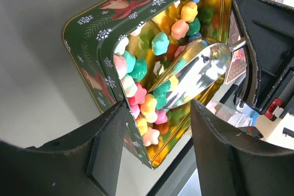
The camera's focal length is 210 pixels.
Input: Quick one: depth of the candy at (159,44)?
Output: Approx. 0.20 m
Input: How wide does the candy at (159,44) measure?
Output: Approx. 0.02 m
